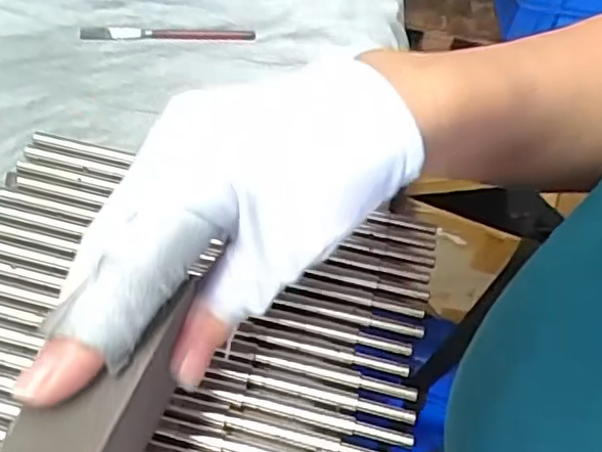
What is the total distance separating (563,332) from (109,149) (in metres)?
0.244

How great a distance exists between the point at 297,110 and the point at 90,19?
244 mm

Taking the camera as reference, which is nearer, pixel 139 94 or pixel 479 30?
pixel 139 94

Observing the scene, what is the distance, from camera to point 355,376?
276 mm

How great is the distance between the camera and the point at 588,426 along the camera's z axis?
0.569ft

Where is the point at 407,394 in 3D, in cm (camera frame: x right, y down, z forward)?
(4.4, 6.9, 27.2)

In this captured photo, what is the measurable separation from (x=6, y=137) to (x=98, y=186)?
6.4cm

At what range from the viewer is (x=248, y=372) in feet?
0.890

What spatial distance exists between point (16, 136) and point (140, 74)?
83 mm

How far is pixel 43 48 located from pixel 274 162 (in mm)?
238

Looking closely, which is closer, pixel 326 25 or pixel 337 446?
pixel 337 446

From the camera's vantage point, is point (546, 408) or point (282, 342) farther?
point (282, 342)

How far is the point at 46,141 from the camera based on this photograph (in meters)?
0.343

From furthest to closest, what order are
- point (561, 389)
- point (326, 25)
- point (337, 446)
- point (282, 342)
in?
point (326, 25) → point (282, 342) → point (337, 446) → point (561, 389)

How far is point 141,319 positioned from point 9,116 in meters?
0.232

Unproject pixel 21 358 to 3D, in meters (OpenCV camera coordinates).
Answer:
(-0.117, 0.055, 0.269)

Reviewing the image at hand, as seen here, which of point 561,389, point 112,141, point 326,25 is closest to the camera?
point 561,389

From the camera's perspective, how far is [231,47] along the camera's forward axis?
41.1cm

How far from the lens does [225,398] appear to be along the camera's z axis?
26.4 cm

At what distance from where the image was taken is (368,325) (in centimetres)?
29.2

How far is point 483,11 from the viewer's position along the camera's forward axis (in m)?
1.603

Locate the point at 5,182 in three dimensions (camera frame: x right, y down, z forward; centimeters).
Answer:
(-15.0, -2.2, 32.6)

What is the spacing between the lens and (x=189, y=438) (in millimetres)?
253
